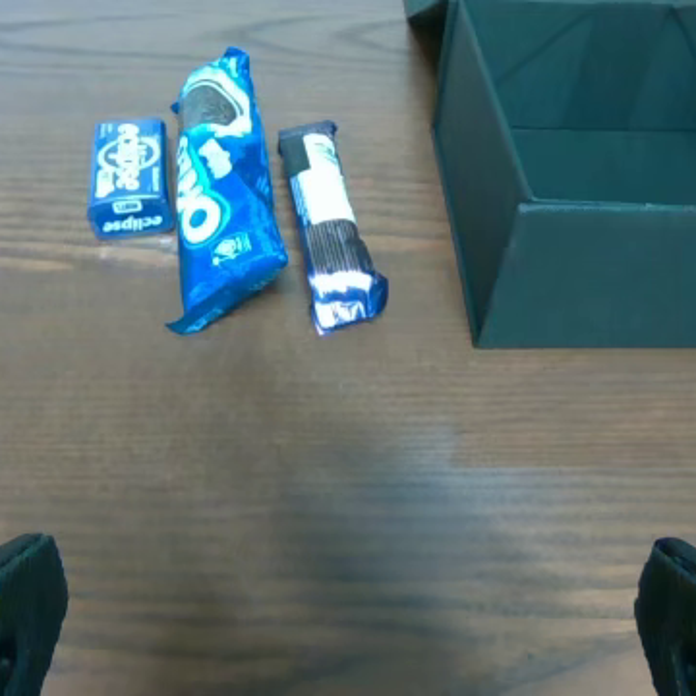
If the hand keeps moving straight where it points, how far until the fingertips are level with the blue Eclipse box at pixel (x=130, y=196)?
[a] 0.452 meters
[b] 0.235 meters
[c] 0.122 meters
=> b
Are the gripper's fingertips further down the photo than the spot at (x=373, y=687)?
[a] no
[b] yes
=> a
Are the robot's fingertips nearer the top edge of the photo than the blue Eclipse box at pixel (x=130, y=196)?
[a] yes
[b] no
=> b
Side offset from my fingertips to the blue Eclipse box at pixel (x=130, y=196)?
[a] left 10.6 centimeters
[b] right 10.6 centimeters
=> a
